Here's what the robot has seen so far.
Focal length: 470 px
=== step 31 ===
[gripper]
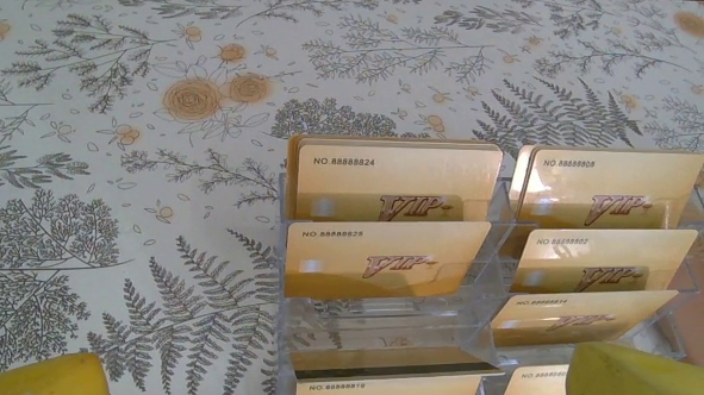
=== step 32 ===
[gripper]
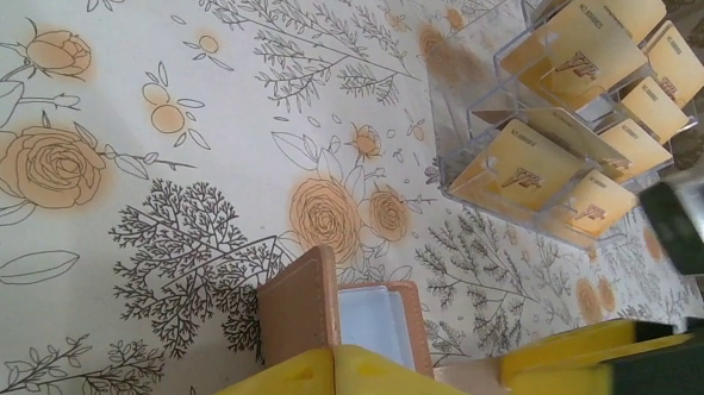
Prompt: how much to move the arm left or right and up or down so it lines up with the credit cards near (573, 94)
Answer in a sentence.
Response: The lateral and vertical move bringing the gripper in line with the credit cards near (573, 94) is 6.0 inches to the right and 0.2 inches up.

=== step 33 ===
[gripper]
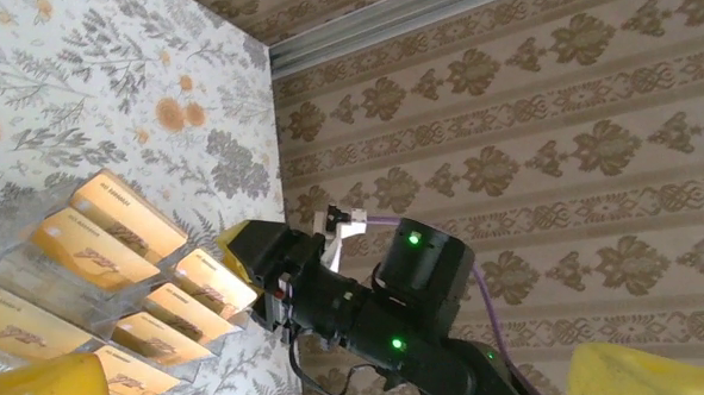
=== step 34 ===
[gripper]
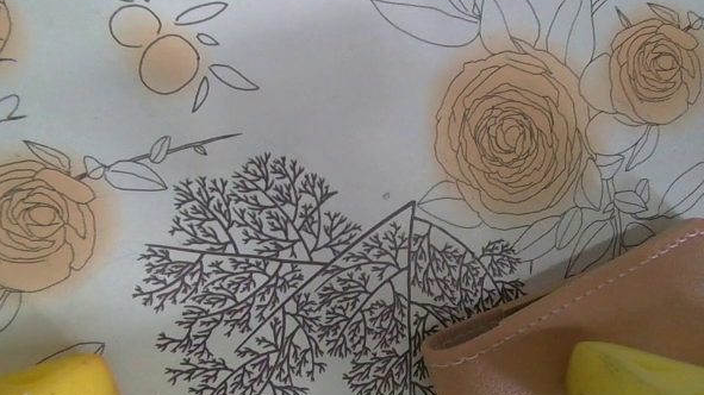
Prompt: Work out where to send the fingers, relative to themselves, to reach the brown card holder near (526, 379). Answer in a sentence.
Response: The gripper-frame move from the fingertips to the brown card holder near (526, 379) is 1.5 inches to the right, 0.1 inches down and 0.0 inches forward.

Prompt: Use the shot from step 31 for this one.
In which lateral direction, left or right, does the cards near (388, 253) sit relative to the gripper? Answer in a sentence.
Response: The lateral correction needed for the cards near (388, 253) is to the right.

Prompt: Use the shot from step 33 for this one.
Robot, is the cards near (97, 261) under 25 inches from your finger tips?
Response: yes

